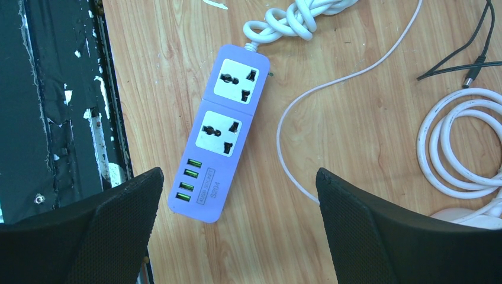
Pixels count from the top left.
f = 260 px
Is the breadth of the socket at x=225, y=113 smaller than 3 cm?
Nope
Of the black plug at x=471, y=76 and the socket at x=225, y=113, which lies nearer to the camera?
socket
